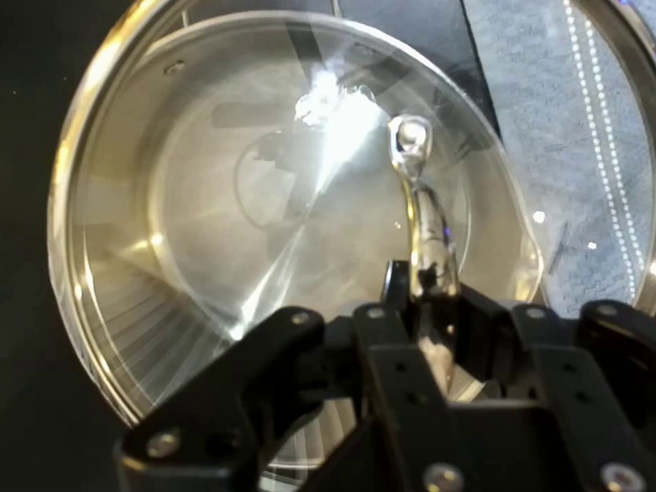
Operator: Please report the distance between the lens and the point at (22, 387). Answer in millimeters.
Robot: Maybe 443 millimeters.
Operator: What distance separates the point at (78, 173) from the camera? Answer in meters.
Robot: I'd estimate 0.179 meters.
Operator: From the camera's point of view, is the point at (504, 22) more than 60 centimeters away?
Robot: No
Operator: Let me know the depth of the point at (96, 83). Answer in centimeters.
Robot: Somewhere near 16.8 centimeters.
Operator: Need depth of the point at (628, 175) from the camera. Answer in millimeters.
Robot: Its depth is about 339 millimeters.
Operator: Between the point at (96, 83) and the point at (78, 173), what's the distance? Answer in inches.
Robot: Roughly 1.3 inches in a straight line.
